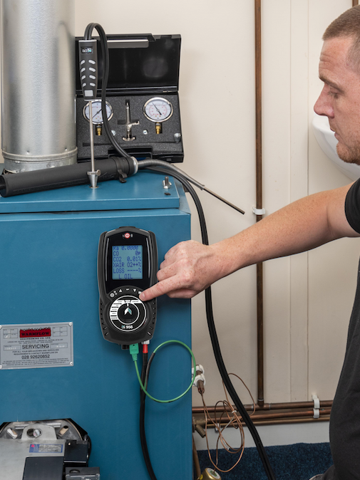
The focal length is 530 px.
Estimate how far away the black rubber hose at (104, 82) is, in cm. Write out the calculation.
Endpoints: (92, 22), (122, 156)
True size ≈ 30.2 cm
Size in the image = sqrt((122 - 92)^2 + (156 - 22)^2) = 137 px
Distance = focal length * true size / size in the image = 530 * 30.2 / 137 = 116.8 cm
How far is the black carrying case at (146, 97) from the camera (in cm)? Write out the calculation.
Endpoints: (138, 34), (139, 158)
True size ≈ 31.2 cm
Size in the image = sqrt((139 - 138)^2 + (158 - 34)^2) = 124 px
Distance = focal length * true size / size in the image = 530 * 31.2 / 124 = 133.4 cm
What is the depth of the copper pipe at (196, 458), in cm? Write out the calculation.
Endpoints: (192, 435), (200, 476)
True size ≈ 11.6 cm
Size in the image = sqrt((200 - 192)^2 + (476 - 435)^2) = 42 px
Distance = focal length * true size / size in the image = 530 * 11.6 / 42 = 146.4 cm
